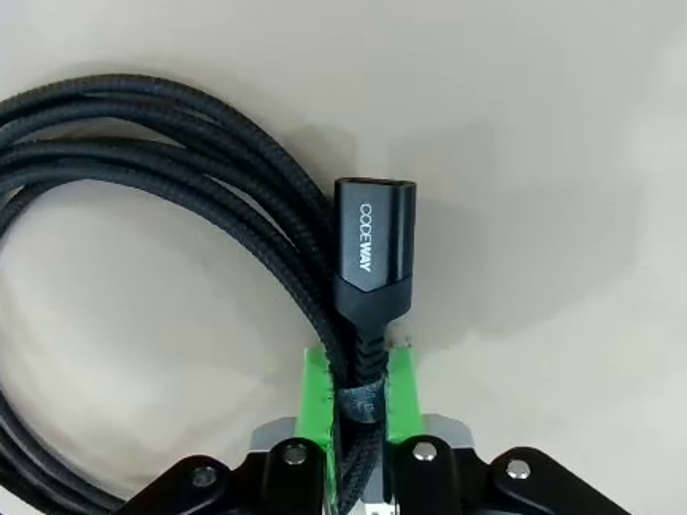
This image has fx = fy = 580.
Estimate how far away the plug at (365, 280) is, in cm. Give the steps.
Real span ≈ 1.7 cm
Edges: (335, 280), (411, 282)
Span in the image = sqrt((411 - 335)^2 + (282 - 280)^2) = 76 px
Depth = focal length * real span / span in the image = 580 * 1.7 / 76 = 13.0 cm
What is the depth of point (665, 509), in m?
0.199
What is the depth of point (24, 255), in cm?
13.9
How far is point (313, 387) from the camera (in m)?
0.138
